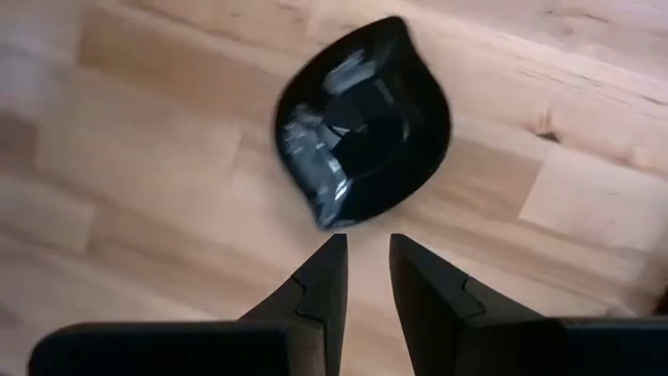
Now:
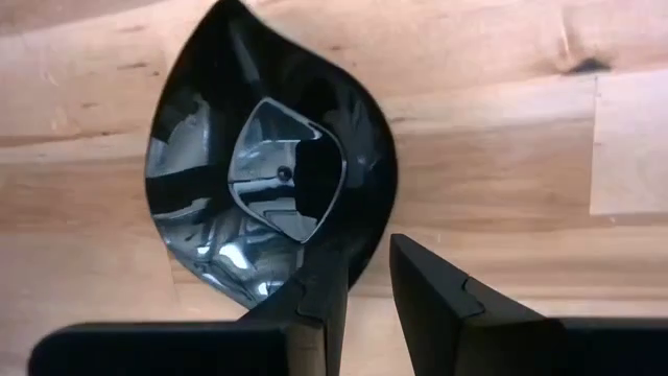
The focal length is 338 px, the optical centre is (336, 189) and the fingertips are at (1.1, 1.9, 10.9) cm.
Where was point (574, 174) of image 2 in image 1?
[519, 191]
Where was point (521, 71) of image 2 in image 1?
[517, 123]
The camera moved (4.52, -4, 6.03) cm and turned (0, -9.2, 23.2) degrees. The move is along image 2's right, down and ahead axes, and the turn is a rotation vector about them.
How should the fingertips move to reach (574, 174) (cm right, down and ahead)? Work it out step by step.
In image 1: (519, 191)
Lens distortion: small
Without the rotation = (519, 191) rotated by (0, 9.2, -23.2) degrees = (579, 100)
Parallax in y = 100 - 174 = -74 px
Pixels from centre = 100 - 189 = -89 px
Depth = (focal length · move down - pixels from centre · move ahead) / parallax = (338 · (-4) - (-89) · 6.03) / (-74) = (-1352 - (-536.67)) / (-74) = -815.33 / (-74) = 11.0 cm
Right of the camera = (x - centre x) · depth / focal length = (574 - 336) · 11.0 / 338 = 7.7 cm
Down from the camera = (y - centre y) · depth / focal length = (174 - 189) · 11.0 / 338 = -0.5 cm
From the fingertips = (right, down, depth) - fingertips = (7.7, -0.5, 11.0) - (1.1, 1.9, 10.9) = (6.6, -2.4, 0.1) cm
If I closed now, would that point be between the fingertips? no
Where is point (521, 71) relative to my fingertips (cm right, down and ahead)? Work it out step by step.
In image 1: (517, 123)
Lens distortion: small
Without the rotation = (517, 123) rotated by (0, 9.2, -23.2) degrees = (546, 32)
Parallax in y = 32 - 71 = -39 px
Pixels from centre = 32 - 189 = -157 px
Depth = (focal length · move down - pixels from centre · move ahead) / parallax = (338 · (-4) - (-157) · 6.03) / (-39) = (-1352 - (-946.71)) / (-39) = -405.29 / (-39) = 10.4 cm
Right of the camera = (x - centre x) · depth / focal length = (521 - 336) · 10.4 / 338 = 5.7 cm
Down from the camera = (y - centre y) · depth / focal length = (71 - 189) · 10.4 / 338 = -3.6 cm
From the fingertips = (right, down, depth) - fingertips = (5.7, -3.6, 10.4) - (1.1, 1.9, 10.9) = (4.6, -5.5, -0.5) cm
If I closed now, would that point be between the fingertips? no
